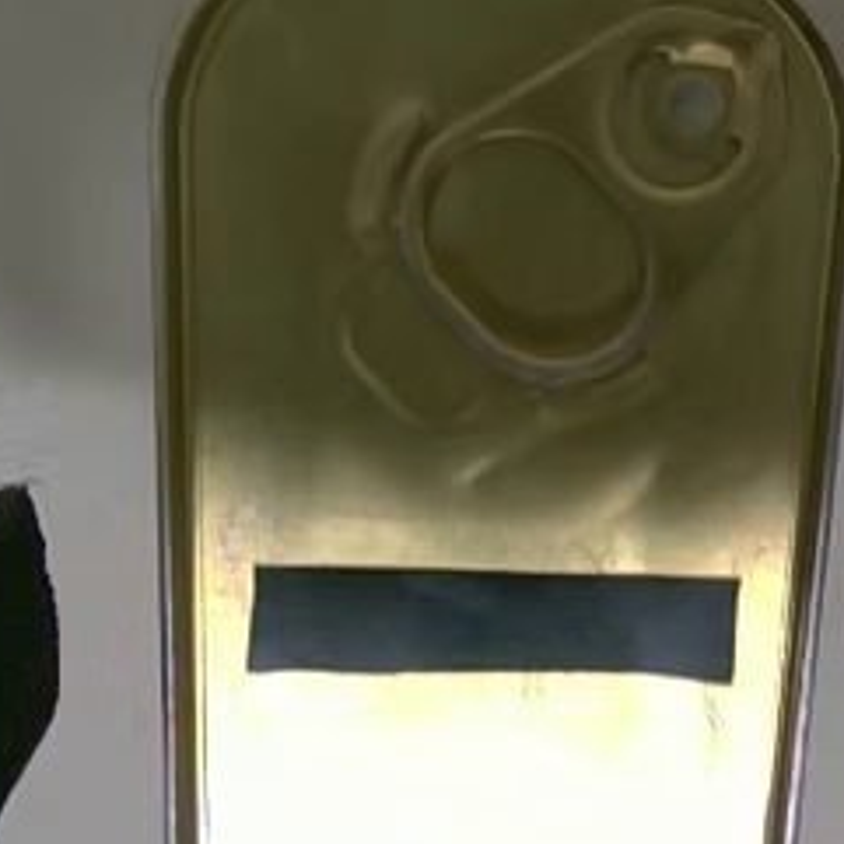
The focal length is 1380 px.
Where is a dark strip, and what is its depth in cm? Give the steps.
Location: (488, 625)
Endpoints: (251, 616), (734, 630)
Apparent size = √((734 - 251)² + (630 - 616)²) = 483 px
Actual size ≈ 4.3 cm
Depth = focal length × actual size / apparent size = 1380 × 4.3 / 483 = 12.3 cm
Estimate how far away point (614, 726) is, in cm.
12.5
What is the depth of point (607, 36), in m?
0.11
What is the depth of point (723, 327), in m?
0.12
